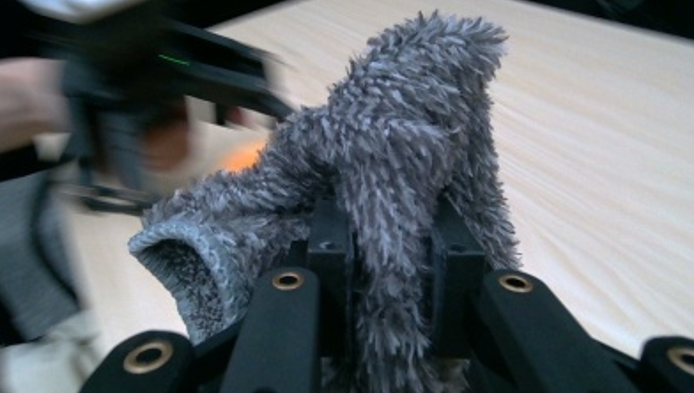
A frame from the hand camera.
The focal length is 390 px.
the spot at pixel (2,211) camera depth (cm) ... 138
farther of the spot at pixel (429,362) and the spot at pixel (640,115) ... spot at pixel (640,115)
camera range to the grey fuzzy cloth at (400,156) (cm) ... 8
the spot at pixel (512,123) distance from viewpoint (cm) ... 34
